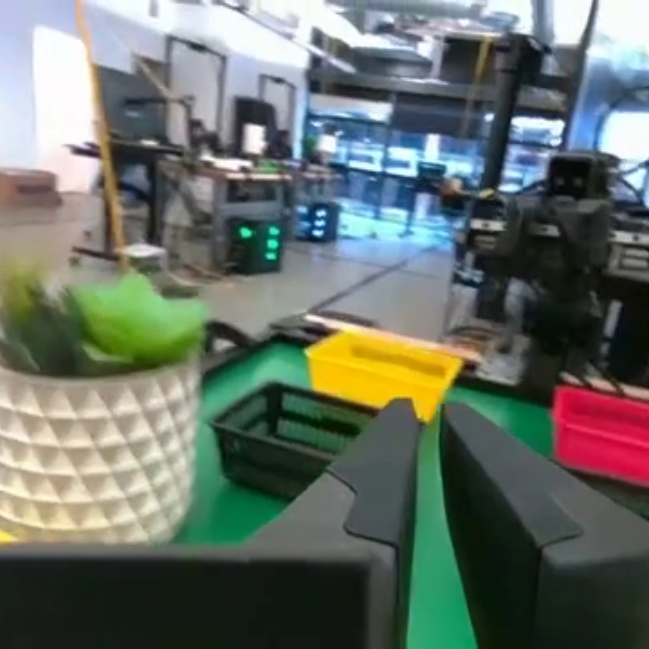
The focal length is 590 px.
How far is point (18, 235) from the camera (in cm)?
375.5
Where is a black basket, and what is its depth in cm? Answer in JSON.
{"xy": [305, 431], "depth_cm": 54.2}
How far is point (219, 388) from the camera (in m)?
0.637
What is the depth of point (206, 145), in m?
3.851
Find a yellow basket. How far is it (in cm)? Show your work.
Location: (354, 368)
Opposite edges: (306, 352), (446, 390)
Span in the image = sqrt((446 - 306)^2 + (390 - 352)^2) = 145 px
Physical span: about 15.7 cm
Distance from the camera = focal length * physical span / span in the image = 590 * 15.7 / 145 = 63.9 cm
